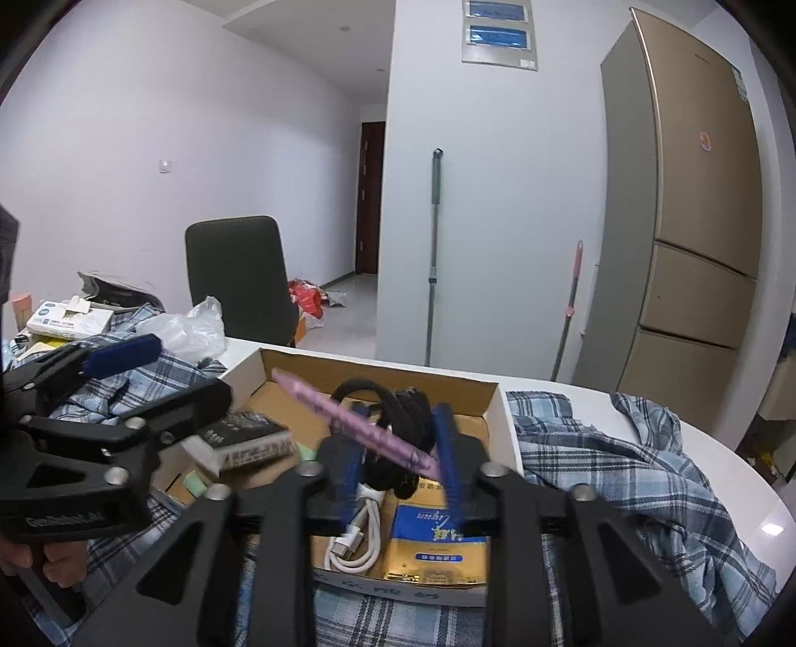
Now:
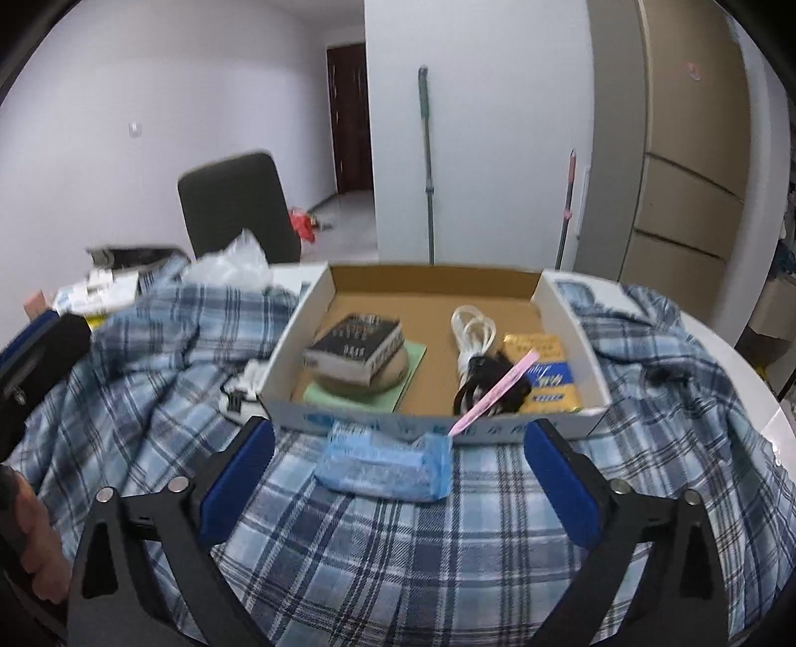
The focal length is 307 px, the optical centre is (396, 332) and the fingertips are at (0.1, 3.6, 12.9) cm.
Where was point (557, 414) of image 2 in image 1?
[439, 587]
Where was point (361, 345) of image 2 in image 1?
[225, 434]
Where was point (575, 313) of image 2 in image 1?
[531, 438]
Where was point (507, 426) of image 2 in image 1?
[365, 586]
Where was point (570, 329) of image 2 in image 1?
[510, 464]
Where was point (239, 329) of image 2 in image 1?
[162, 393]
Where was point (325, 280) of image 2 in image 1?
[252, 364]
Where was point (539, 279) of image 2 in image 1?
[493, 392]
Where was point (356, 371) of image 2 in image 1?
[208, 457]
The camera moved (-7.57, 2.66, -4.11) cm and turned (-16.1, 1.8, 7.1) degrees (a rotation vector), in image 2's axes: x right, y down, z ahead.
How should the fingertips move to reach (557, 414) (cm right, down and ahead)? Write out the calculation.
In image 1: (439, 587)
Lens distortion: too large to triangulate
Estimated depth ≈ 16.8 cm
Right of the camera ≈ 10.1 cm
Down from the camera ≈ 5.2 cm
Offset = (right, down, depth) − fingertips = (10.1, 5.2, 16.8) − (0.1, 3.6, 12.9) = (10.0, 1.6, 3.9) cm
If I closed now, would that point be between the fingertips? no
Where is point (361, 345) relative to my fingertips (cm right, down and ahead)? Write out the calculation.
In image 1: (225, 434)
Lens distortion: too large to triangulate
Estimated depth ≈ 20.3 cm
Right of the camera = (x − centre x) × depth / focal length = (361 − 396) × 20.3 / 307 = -2.3 cm
Down from the camera = (y − centre y) × depth / focal length = (345 − 332) × 20.3 / 307 = 0.9 cm
Offset = (right, down, depth) − fingertips = (-2.3, 0.9, 20.3) − (0.1, 3.6, 12.9) = (-2.4, -2.7, 7.4) cm
If I closed now, would that point be between the fingertips? no
